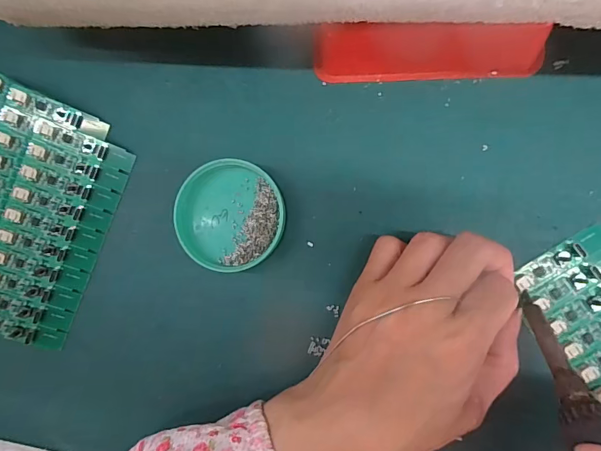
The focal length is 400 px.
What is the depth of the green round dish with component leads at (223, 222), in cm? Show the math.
Opposite edges: (229, 158), (229, 273)
Actual size ≈ 6.9 cm
Size in the image = 273 - 158 = 115 px
Distance = focal length * actual size / size in the image = 400 * 6.9 / 115 = 24.0 cm
